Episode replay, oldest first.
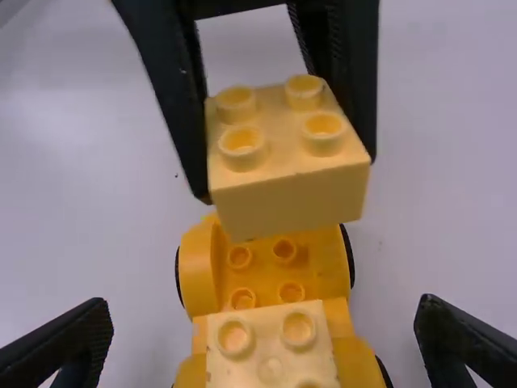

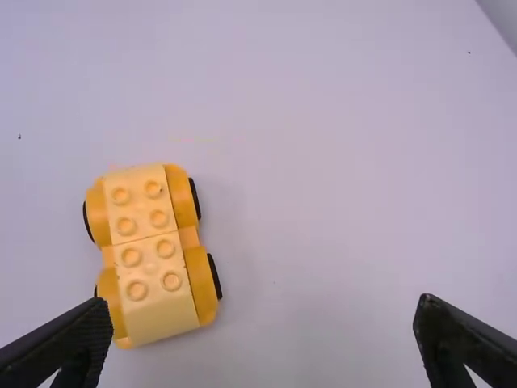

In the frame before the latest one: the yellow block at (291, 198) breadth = 32 mm.
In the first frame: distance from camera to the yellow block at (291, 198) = 65 mm.
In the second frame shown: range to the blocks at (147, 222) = 158 mm.
